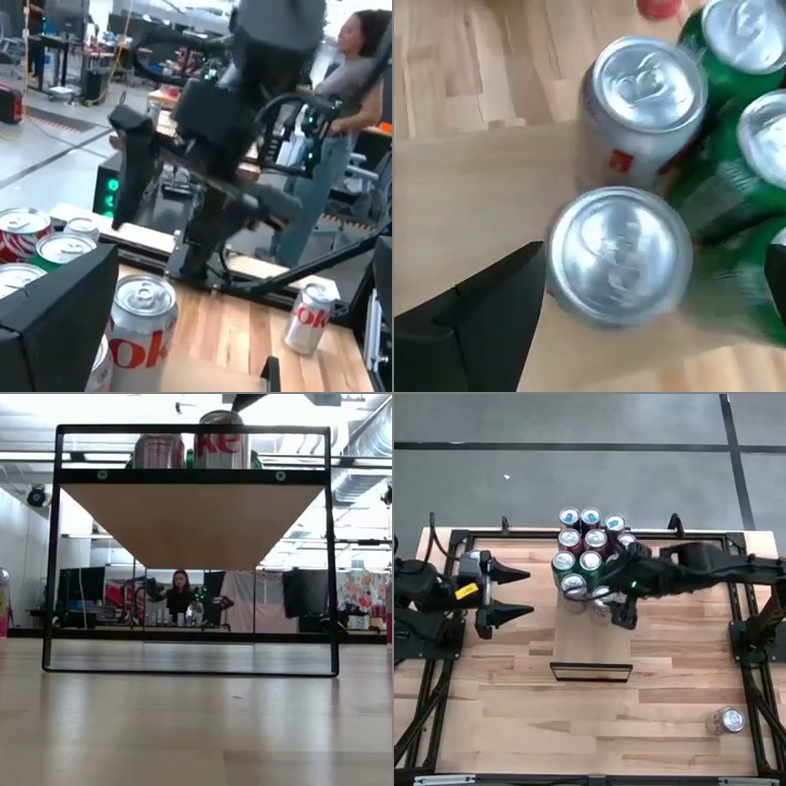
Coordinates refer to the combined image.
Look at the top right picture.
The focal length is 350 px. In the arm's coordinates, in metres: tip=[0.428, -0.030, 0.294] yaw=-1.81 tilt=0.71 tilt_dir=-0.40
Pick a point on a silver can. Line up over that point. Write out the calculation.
Silver can: pixel (620, 256)
Going straight down, the gripper lands at: (644, 271)
Offset right in the picture ~ -0.010 m
Offset up in the picture ~ 0.006 m
Picture right, in the arm's axes = (cos(yaw), sin(yaw)) = (cos(-1.81), sin(-1.81)) = (-0.237, -0.972)
Picture up, in the arm's axes = (-sin(yaw), cos(yaw)) = (0.972, -0.237)
Move = offset right * picture right + offset up * picture up = -0.010 * (-0.237, -0.972) + 0.006 * (0.972, -0.237) = (0.008, 0.008) m
Goal = tip + move = (0.428, -0.030) + (0.008, 0.008) = (0.436, -0.022) m
Length of the move = sqrt(0.008**2 + 0.008**2) = 0.011 m
Lined up before moving (within 0.02 m)? 0.011 < 0.02, so yes
